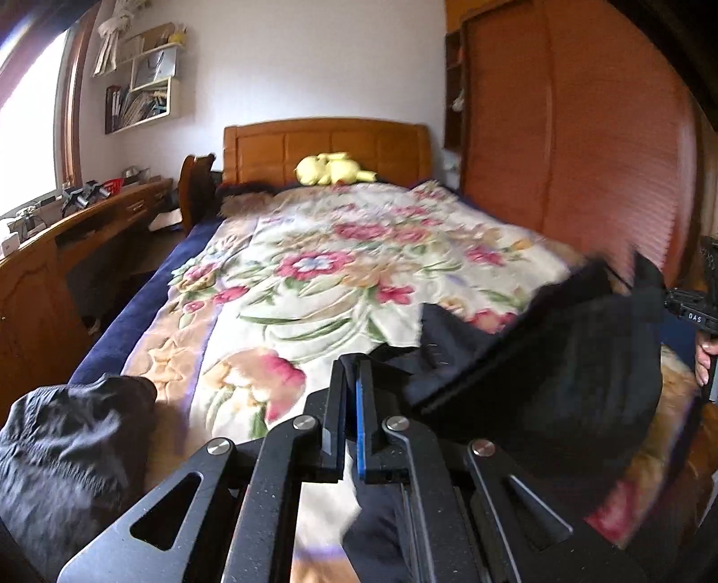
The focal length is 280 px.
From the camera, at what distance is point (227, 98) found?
1.300 metres

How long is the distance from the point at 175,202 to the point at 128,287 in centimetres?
66.9

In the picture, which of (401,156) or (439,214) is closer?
(439,214)

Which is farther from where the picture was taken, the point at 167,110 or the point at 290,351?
the point at 167,110

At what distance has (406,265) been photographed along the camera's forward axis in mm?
699

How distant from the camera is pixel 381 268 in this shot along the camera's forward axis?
0.673 m

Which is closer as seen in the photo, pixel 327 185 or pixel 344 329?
pixel 344 329

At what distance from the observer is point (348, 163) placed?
4.866ft

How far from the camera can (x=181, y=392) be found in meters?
0.326

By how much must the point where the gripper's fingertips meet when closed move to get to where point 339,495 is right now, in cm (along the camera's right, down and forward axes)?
(-1.0, 15.3, 9.3)

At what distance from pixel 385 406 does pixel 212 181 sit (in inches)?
60.95

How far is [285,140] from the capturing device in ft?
4.870

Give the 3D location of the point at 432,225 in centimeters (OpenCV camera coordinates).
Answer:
(31.5, -29.6, 100.9)

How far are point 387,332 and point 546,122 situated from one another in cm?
121.1

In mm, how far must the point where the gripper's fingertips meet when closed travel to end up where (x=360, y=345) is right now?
302

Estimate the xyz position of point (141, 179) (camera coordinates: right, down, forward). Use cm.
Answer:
(-142.8, -84.3, 135.9)

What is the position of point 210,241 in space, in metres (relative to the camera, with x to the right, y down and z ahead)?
(-0.474, -0.208, 0.844)

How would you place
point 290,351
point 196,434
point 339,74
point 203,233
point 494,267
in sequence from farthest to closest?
point 339,74 > point 203,233 > point 494,267 > point 290,351 > point 196,434

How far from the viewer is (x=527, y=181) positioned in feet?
3.391

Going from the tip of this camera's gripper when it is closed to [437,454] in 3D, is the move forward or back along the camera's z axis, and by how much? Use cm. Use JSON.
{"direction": "back", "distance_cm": 6.7}

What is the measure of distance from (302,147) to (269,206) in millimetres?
554

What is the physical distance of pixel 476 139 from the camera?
51.53 inches

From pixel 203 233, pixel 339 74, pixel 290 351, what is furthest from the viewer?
pixel 339 74

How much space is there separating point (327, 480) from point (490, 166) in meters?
1.641

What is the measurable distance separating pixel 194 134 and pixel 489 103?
5.959 ft

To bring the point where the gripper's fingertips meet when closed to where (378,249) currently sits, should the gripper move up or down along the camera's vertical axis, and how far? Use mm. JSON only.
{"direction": "up", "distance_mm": 189}

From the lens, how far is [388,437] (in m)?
0.075
